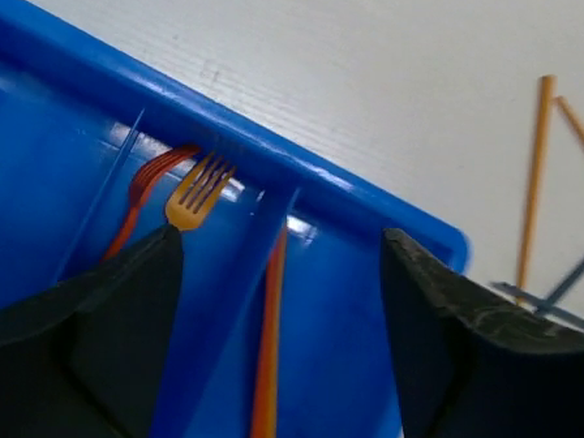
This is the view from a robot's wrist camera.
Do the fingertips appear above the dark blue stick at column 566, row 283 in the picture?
Yes.
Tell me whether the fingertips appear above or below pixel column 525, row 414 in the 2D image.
Above.
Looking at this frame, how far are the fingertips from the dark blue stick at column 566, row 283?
31.7 centimetres.
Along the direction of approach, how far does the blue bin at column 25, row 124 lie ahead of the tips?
10.9 centimetres.
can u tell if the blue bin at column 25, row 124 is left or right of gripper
Left.
